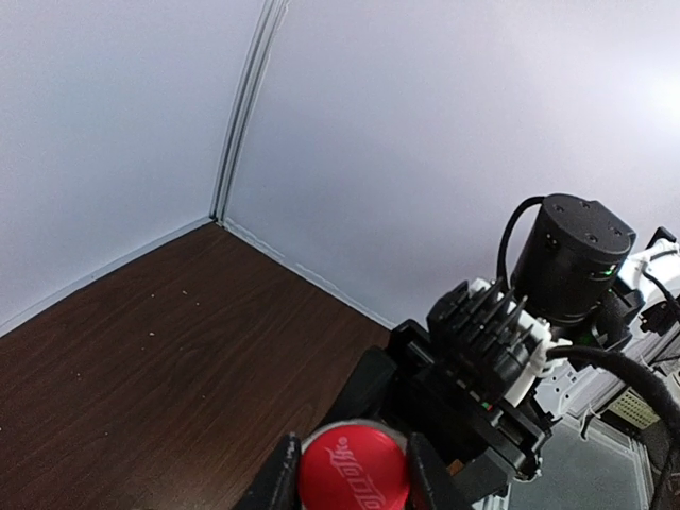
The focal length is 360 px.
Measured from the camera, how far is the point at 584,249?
0.15 metres

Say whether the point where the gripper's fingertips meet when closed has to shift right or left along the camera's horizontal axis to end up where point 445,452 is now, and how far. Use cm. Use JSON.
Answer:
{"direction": "right", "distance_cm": 5.1}

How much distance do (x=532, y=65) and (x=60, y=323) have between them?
0.86 meters

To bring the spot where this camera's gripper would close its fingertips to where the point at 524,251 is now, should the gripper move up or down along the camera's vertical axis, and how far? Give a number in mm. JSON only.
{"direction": "up", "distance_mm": 61}

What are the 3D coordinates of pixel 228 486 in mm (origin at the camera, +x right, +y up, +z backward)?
(-147, -269, -365)

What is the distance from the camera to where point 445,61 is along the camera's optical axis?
529mm

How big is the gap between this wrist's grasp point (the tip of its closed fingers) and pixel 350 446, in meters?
0.01

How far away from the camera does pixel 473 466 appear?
134 millimetres

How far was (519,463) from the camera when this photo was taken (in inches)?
5.23

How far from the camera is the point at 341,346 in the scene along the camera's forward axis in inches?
24.89

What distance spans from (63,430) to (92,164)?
388 mm

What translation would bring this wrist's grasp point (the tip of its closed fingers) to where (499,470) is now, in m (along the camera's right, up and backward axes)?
(0.065, -0.037, -0.037)

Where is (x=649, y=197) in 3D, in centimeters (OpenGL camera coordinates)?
(52.6, 12.1, -46.6)

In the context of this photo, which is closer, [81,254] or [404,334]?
[404,334]

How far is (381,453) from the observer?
0.08m

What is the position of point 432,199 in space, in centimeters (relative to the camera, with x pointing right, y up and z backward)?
(15.4, 12.3, -63.7)

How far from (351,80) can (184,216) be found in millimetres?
456

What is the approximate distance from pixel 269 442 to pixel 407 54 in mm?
655

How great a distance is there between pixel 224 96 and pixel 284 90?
0.12m

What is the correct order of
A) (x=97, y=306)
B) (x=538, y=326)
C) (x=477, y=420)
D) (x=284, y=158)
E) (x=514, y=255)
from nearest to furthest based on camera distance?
(x=538, y=326), (x=477, y=420), (x=97, y=306), (x=514, y=255), (x=284, y=158)

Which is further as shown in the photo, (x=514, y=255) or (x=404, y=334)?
(x=514, y=255)

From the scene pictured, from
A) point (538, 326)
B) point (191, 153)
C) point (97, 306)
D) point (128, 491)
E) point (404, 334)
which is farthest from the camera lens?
point (191, 153)

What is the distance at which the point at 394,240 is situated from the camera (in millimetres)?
699

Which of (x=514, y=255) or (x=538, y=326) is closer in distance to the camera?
(x=538, y=326)

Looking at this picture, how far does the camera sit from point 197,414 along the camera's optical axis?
426mm

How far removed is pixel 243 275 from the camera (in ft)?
2.25

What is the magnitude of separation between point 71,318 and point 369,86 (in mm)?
646
